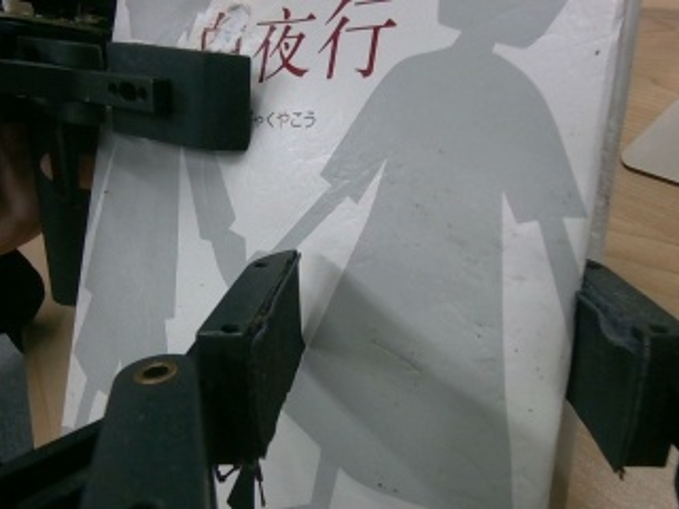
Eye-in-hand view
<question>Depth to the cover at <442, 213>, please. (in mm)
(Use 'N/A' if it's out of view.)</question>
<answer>90 mm</answer>
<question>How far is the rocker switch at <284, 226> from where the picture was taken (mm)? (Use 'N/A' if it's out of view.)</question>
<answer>N/A</answer>
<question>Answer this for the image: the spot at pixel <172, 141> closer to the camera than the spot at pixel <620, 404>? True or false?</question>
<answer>False</answer>
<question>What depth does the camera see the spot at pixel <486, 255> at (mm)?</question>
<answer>85 mm</answer>
